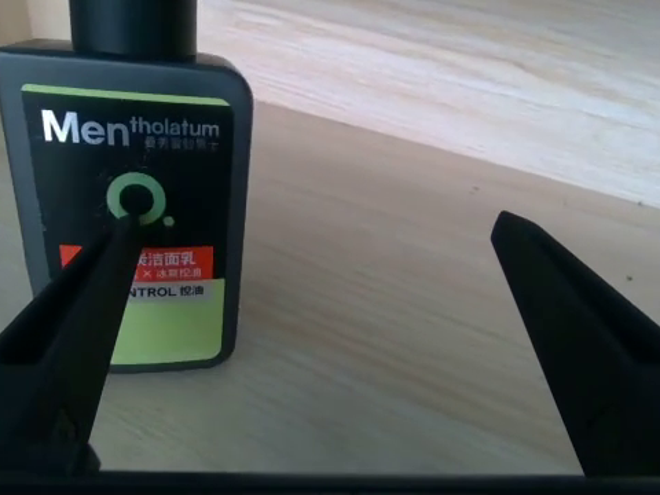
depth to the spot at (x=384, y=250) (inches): 10.2
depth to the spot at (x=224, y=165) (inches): 5.1
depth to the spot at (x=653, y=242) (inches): 12.9
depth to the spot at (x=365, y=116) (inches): 16.7
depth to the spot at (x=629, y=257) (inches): 12.0
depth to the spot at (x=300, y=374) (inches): 6.9
